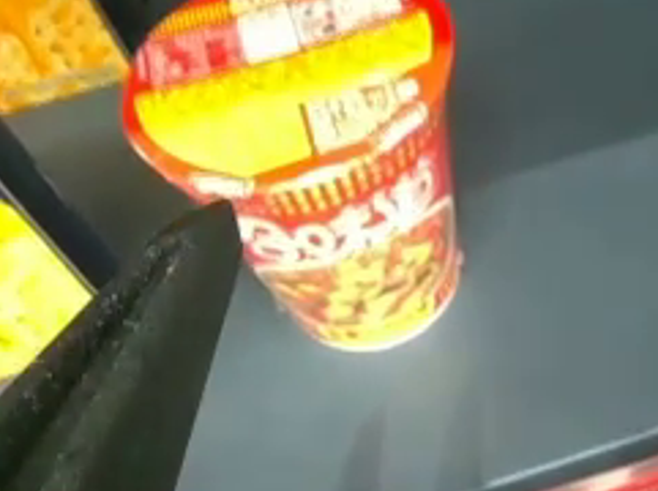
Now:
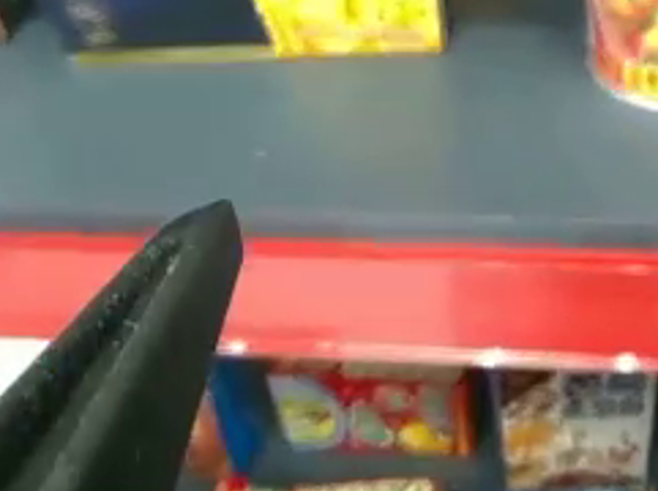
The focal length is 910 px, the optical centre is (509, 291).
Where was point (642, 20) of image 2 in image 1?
[318, 301]
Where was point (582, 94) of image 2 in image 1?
[288, 346]
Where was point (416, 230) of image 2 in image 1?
out of view
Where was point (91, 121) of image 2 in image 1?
out of view
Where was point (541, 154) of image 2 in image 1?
[264, 457]
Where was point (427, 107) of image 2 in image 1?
hidden
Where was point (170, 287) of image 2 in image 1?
on the gripper
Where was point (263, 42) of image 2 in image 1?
out of view
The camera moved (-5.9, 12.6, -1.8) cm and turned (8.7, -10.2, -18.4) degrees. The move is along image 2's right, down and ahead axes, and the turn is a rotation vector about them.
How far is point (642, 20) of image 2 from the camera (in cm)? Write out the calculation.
Same point in image 1: (318, 301)
Lens distortion: small
Without the rotation = (318, 301) rotated by (-8.7, 10.2, 18.4) degrees = (464, 402)
Disparity in y = 402 - 20 = 382 px
Pixels from centre = 402 - 291 = 111 px
Depth = (focal length * move down - pixels from centre * move ahead) / disparity = (910 * 12.6 - 111 * (-1.8)) / 382 = (11466 - (-199.8)) / 382 = 11665.8 / 382 = 30.5 cm
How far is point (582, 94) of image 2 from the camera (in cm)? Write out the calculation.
Same point in image 1: (288, 346)
Lens distortion: small
Without the rotation = (288, 346) rotated by (-8.7, 10.2, 18.4) degrees = (422, 435)
Disparity in y = 435 - 94 = 341 px
Pixels from centre = 435 - 291 = 144 px
Depth = (focal length * move down - pixels from centre * move ahead) / disparity = (910 * 12.6 - 144 * (-1.8)) / 341 = (11466 - (-259.2)) / 341 = 11725.2 / 341 = 34.4 cm
